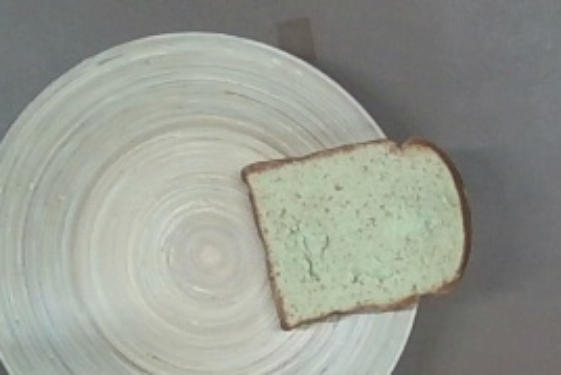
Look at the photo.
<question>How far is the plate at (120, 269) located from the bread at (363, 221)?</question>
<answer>approximately 18.0 centimetres</answer>
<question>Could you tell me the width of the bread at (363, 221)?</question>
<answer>approximately 14.0 centimetres</answer>
